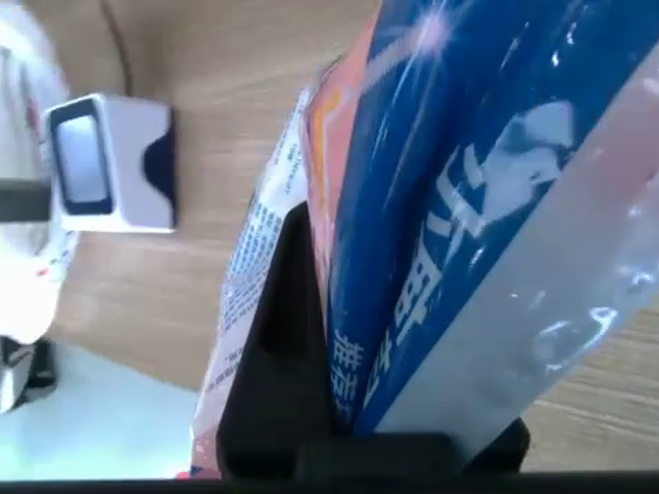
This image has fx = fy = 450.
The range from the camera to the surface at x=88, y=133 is 35 cm.
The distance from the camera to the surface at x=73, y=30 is 47 cm.
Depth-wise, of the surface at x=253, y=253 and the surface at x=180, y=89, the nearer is the surface at x=253, y=253.
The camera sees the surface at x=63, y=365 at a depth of 193 cm.
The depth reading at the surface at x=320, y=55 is 31 cm.
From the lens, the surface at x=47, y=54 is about 45 cm away.
